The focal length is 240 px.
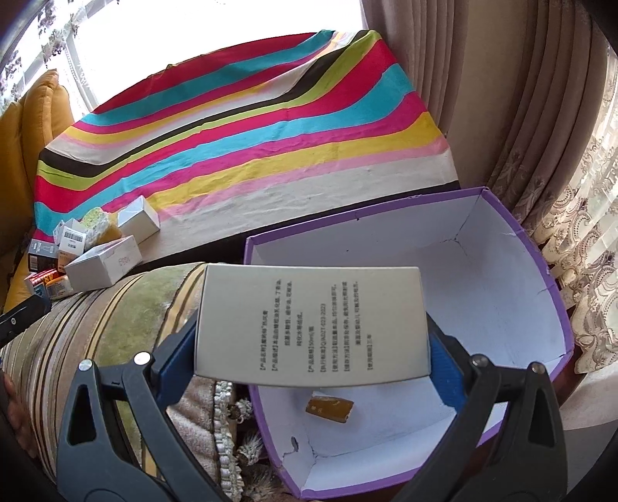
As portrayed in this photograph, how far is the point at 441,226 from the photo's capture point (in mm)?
290

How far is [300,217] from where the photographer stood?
24.3cm

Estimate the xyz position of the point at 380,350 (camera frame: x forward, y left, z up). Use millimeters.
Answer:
(82, -26, -42)

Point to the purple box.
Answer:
(541,294)

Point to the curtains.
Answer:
(502, 116)

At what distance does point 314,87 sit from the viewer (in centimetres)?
42.6

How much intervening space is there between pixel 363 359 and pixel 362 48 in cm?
48.7

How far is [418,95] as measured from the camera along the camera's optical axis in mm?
306

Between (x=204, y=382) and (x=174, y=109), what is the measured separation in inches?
27.50

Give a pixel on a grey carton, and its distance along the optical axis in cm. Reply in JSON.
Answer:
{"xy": [309, 324], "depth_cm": 8.6}

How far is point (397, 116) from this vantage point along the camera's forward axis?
0.333 m

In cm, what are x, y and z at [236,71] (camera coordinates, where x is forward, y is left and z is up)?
(51.5, 21.2, 47.1)

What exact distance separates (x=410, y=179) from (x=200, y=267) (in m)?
0.254

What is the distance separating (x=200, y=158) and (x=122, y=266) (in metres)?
0.216

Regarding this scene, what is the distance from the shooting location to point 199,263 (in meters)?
0.217

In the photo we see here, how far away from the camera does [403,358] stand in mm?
80

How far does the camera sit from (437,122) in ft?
1.875

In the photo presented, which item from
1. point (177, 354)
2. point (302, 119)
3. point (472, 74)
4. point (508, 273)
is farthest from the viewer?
point (472, 74)

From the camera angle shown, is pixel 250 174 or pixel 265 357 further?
pixel 250 174
